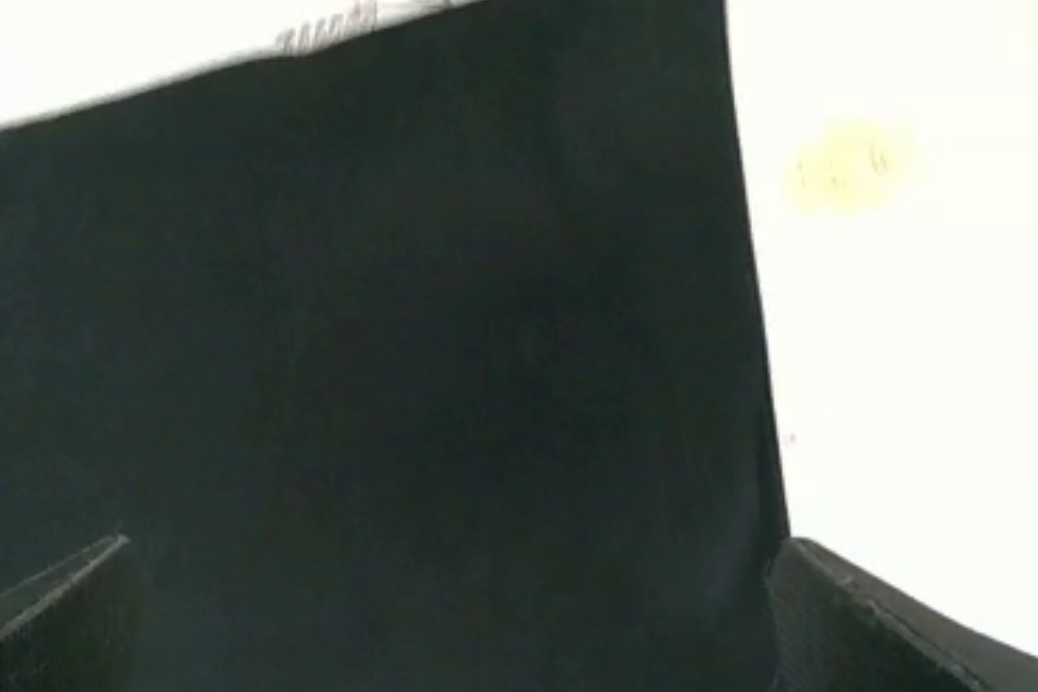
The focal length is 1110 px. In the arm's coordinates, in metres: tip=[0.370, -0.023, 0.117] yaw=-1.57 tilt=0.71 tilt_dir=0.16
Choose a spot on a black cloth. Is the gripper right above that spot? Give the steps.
Black cloth: pixel (372, 324)
Going straight down, the gripper lands at: (523, 426)
Offset right in the picture ≈ -0.035 m
Offset up in the picture ≈ 0.023 m
Picture right, in the arm's axes = (cos(yaw), sin(yaw)) = (cos(-1.57), sin(-1.57)) = (0.001, -1.000)
Picture up, in the arm's axes = (-sin(yaw), cos(yaw)) = (1.000, 0.001)
Move = offset right × picture right + offset up × picture up = -0.035 × (0.001, -1.000) + 0.023 × (1.000, 0.001) = (0.023, 0.035) m
New position = tip + move = (0.370, -0.023) + (0.023, 0.035) = (0.393, 0.012) m
Length of the move = √(0.023² + 0.035²) = 0.042 m
Lined up (within 0.02 m)? 0.042 ≥ 0.02, so no
